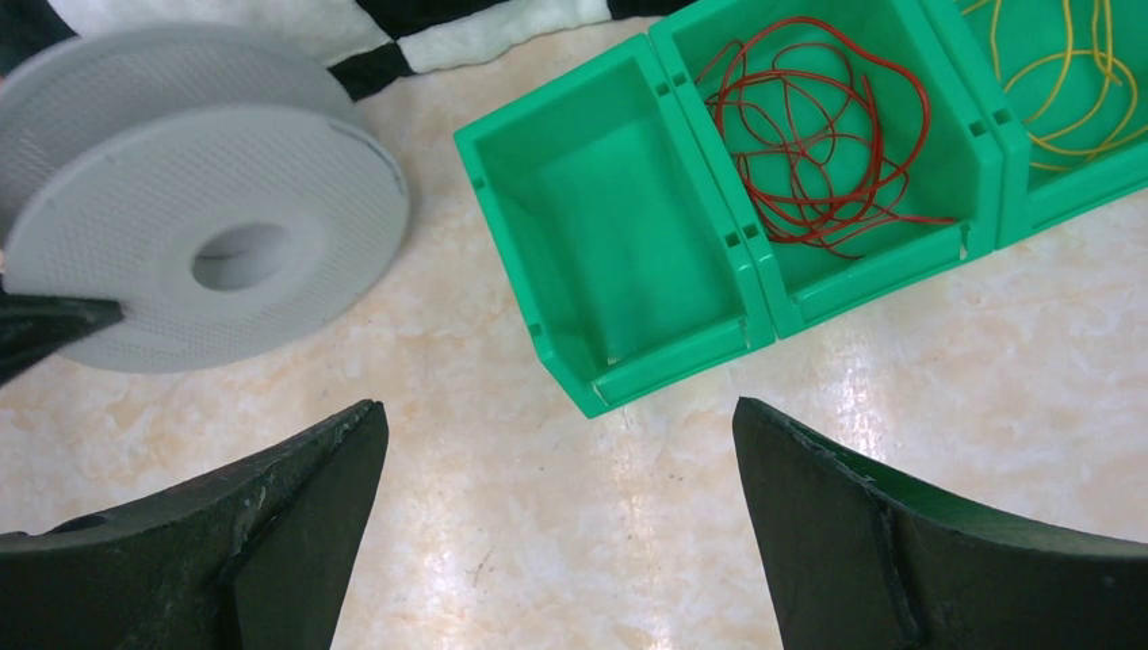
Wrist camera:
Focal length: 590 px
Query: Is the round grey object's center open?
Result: Yes, it has a hole.
Query: Set the gripper width for the green bin at pixel [609, 259]: how wide is it?
Result: 4.7 inches
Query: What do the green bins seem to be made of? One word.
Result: Plastic
Query: How far away does the green bin at pixel [609, 259] sit from the point where this was shot?
Result: 15.2 inches
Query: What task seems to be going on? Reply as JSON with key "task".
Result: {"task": "sorting cords or wires by colour into bins"}
